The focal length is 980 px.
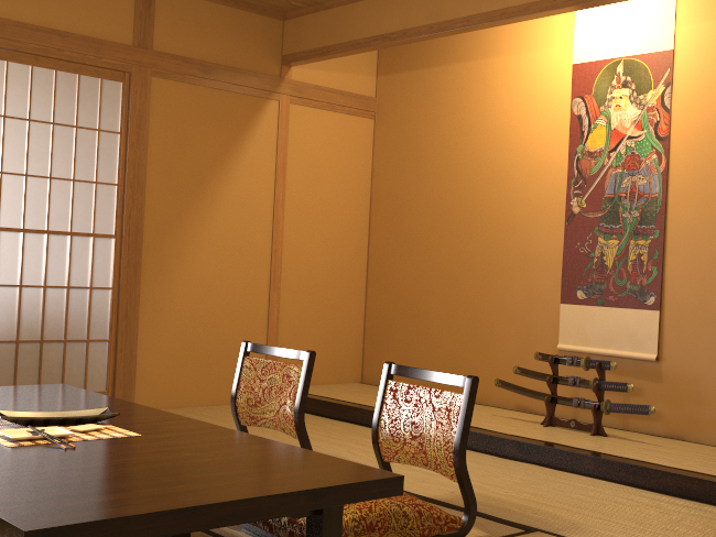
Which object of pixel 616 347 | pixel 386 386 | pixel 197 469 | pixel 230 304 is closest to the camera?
pixel 197 469

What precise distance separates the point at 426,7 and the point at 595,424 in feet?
7.86

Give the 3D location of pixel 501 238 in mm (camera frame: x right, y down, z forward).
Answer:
(873, -184, 5913)

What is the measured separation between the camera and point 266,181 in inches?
245

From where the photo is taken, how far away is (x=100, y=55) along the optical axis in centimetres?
544

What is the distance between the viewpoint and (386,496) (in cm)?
247

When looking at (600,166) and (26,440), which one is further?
(600,166)

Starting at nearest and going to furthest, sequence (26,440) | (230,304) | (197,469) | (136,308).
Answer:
(197,469)
(26,440)
(136,308)
(230,304)

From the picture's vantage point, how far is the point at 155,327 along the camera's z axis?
5.74 meters

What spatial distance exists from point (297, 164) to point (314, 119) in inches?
13.2

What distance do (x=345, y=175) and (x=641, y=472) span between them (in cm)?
318

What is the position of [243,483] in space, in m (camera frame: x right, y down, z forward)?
(-0.27, 0.51, 2.33)

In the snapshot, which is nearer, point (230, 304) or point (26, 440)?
point (26, 440)

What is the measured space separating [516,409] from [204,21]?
2982 mm

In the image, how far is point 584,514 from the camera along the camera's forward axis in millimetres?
3667

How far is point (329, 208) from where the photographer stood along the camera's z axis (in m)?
6.58

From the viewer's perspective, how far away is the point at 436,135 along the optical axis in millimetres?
6359

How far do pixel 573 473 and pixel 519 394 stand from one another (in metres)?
1.36

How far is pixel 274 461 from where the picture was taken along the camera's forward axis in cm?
261

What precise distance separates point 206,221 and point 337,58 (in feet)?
4.97

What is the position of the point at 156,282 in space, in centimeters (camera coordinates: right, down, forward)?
(-117, 8, 573)

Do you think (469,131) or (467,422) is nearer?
(467,422)

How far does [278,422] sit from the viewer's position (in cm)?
404
